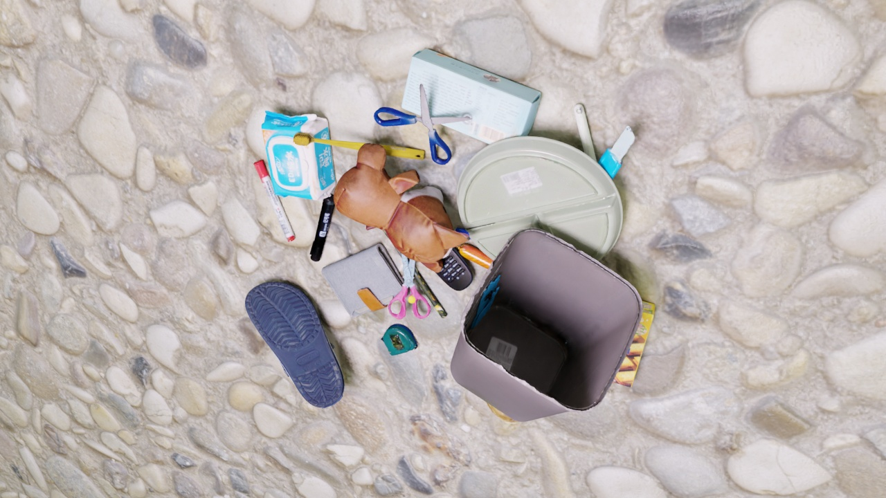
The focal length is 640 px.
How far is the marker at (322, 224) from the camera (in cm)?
105.3
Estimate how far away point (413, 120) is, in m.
0.849
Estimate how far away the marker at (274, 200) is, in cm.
106.4
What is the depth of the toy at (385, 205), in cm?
91.9
